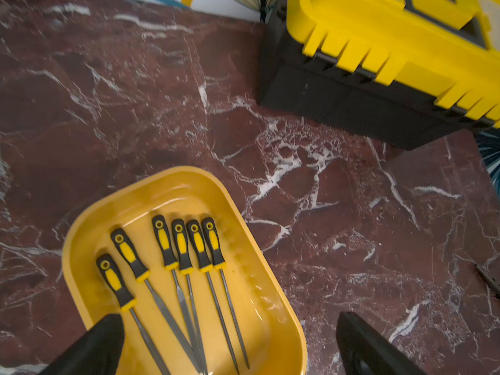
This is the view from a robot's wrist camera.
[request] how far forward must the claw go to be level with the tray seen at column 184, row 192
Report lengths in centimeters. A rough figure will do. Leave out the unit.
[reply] 20
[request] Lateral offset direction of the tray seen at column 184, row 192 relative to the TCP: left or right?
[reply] left
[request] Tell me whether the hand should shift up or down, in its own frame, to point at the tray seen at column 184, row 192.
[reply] down
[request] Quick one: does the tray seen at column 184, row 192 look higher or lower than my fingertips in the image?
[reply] higher
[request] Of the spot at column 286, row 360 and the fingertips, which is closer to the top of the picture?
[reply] the fingertips
